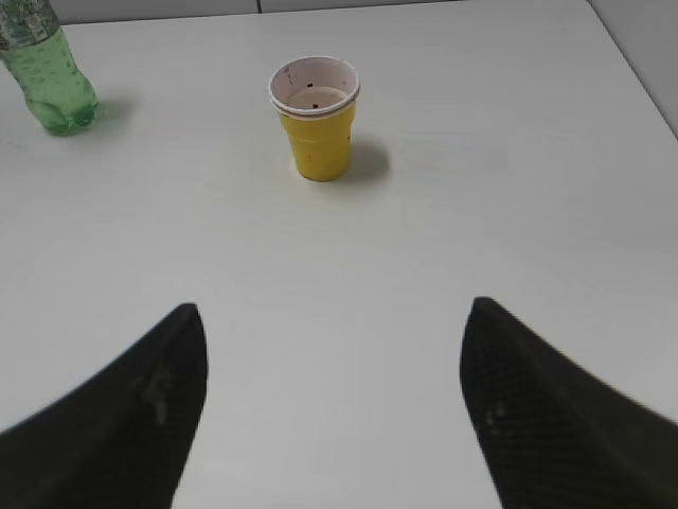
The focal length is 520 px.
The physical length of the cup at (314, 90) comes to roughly 0.10 metres.
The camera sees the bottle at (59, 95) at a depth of 0.48 metres.
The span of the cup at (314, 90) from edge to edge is 0.06 metres.
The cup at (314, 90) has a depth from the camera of 0.44 metres.
